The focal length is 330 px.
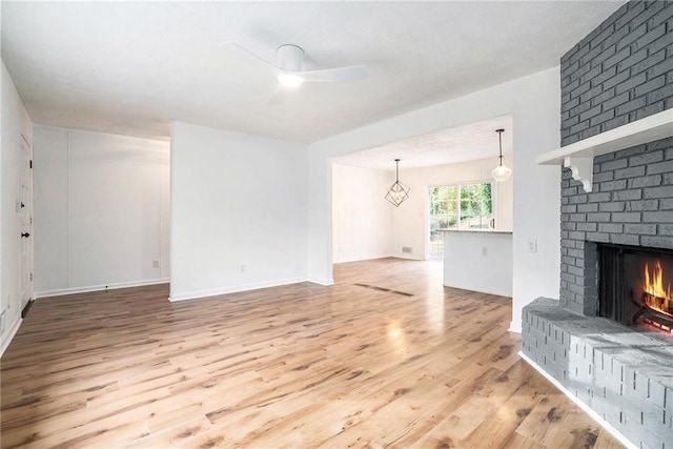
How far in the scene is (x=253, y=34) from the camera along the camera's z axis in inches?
92.6

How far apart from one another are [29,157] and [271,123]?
3.25 meters

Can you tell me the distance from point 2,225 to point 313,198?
4018 mm

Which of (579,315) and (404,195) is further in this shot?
(404,195)

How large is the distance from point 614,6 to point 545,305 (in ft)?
7.06

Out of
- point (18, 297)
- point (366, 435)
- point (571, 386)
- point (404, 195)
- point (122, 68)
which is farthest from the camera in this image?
point (404, 195)

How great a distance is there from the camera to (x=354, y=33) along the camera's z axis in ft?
7.74

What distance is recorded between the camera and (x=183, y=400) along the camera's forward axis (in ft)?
6.81

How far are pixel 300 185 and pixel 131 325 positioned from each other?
3.41m

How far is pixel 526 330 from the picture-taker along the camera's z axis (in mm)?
2635

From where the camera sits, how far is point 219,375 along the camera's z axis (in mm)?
2395

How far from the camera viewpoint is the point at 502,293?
15.9 feet

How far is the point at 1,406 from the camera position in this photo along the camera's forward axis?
1987mm

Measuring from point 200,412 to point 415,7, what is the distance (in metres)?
2.81

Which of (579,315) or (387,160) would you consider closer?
(579,315)

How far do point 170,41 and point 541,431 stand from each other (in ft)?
11.4

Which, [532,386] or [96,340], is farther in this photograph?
[96,340]

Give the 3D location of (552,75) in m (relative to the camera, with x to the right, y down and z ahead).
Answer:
(1.94, -1.34, 2.96)

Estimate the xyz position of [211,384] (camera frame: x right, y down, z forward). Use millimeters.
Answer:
(-856, 1098, 2268)

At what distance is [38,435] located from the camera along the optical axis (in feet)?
5.66

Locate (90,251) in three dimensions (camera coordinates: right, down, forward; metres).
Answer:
(-3.87, 0.43, 5.20)

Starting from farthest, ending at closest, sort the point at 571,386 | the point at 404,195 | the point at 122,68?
1. the point at 404,195
2. the point at 122,68
3. the point at 571,386

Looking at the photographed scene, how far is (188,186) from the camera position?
187 inches
